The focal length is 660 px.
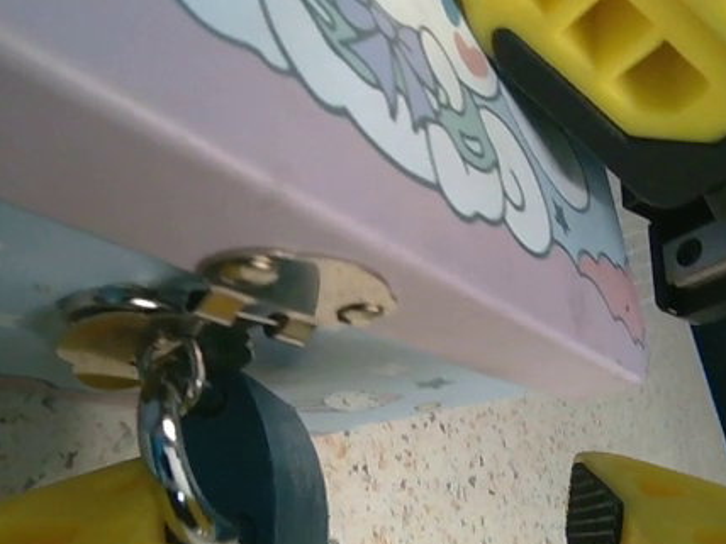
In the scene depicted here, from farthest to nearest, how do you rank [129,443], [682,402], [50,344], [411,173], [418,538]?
[682,402] > [418,538] > [129,443] > [50,344] > [411,173]

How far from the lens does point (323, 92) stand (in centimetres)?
5.6

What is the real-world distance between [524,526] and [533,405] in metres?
0.05

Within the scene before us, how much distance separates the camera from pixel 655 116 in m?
0.09

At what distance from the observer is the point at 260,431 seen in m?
0.08

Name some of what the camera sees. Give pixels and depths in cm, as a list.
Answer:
- gold catch (295, 292): 6.1 cm
- padlock (268, 456): 7.9 cm

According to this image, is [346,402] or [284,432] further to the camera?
[346,402]

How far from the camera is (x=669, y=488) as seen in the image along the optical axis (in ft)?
0.25

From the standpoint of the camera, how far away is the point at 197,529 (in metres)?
0.07

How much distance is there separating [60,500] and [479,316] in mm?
51

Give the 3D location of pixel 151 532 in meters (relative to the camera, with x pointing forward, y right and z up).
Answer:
(0.074, -0.023, -0.028)

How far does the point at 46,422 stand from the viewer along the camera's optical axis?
0.10 meters

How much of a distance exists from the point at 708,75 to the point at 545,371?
43 millimetres

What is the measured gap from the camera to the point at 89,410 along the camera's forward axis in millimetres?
111

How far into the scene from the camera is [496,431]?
0.748 ft

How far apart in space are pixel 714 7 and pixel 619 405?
0.31 meters

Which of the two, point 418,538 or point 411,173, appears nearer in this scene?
point 411,173

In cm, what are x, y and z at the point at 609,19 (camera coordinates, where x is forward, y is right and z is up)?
(8.6, 3.3, 3.4)
